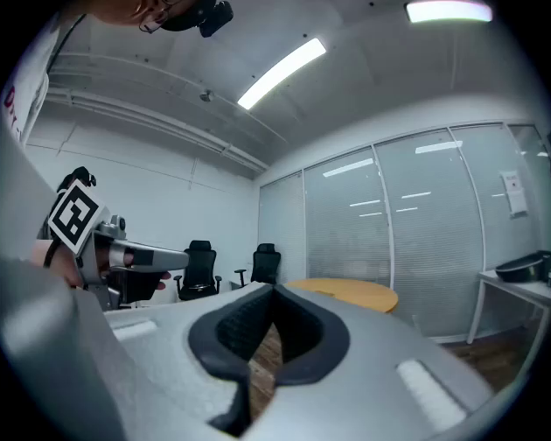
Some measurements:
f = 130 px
| estimated depth of the spot at pixel [185, 188] | 2.01 metres |
| farthest of the spot at pixel [385, 244] and the spot at pixel [316, 108] | The spot at pixel [316, 108] |
| the spot at pixel [220, 289] depth value | 2.20 metres |
| the spot at pixel [268, 206] z distance from camera | 2.63 metres |
| the spot at pixel [368, 207] z distance from camera | 1.39 metres |
| camera depth of the spot at pixel [207, 293] | 1.56 metres |
